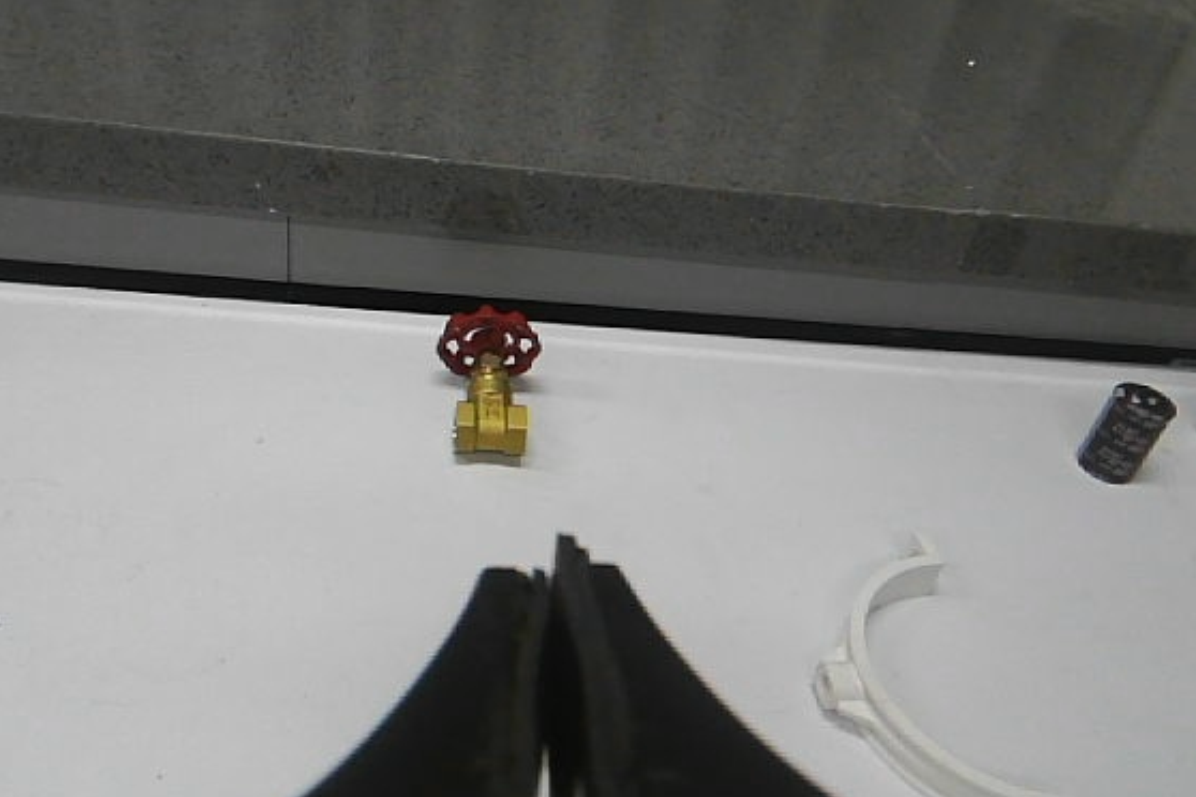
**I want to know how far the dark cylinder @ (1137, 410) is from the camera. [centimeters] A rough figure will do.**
I'd say 52 centimeters.

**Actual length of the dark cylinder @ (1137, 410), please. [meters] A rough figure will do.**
I make the dark cylinder @ (1137, 410) about 0.05 meters.

